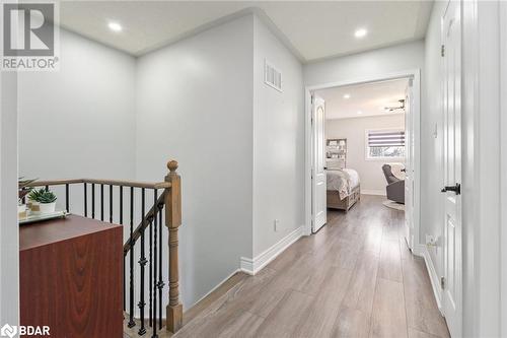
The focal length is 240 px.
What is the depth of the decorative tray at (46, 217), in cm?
135.8
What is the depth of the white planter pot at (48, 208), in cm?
141.5
